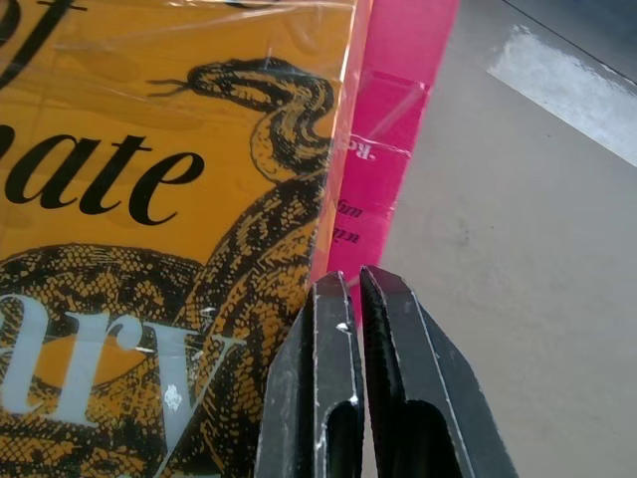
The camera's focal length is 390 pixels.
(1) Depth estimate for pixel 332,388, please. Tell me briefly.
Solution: Approximately 6.2 cm.
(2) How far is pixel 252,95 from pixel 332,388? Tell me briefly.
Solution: Estimated: 7.8 cm.
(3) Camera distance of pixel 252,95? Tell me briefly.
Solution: Maybe 10.4 cm.
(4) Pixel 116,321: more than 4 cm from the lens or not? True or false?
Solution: True.
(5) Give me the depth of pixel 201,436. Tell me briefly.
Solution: 8.5 cm or so.
